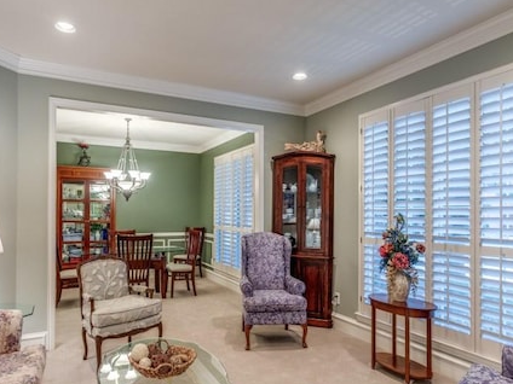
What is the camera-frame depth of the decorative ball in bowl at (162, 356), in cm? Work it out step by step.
Edges: (128, 358), (196, 358)
Real span across the line of sight ≈ 38.2 cm
Apparent span = 196 − 128 = 68 px
Focal length ≈ 360 px
Distance = focal length × real span / apparent span = 360 × 38.2 / 68 = 202.2 cm
